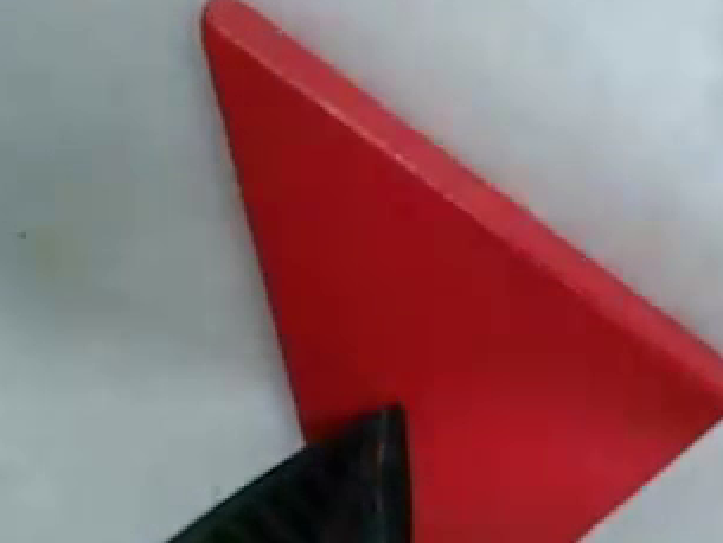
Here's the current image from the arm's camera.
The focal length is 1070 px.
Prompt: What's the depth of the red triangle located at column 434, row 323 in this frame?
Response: about 11.2 cm

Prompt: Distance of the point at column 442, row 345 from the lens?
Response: about 11.4 cm

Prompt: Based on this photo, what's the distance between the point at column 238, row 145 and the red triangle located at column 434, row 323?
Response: about 2.7 cm

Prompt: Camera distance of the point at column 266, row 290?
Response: about 11.5 cm

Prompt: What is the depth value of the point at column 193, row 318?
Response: about 12.0 cm

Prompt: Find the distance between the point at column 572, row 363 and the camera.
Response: about 11.1 cm

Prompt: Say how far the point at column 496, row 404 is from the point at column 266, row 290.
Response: about 2.8 cm

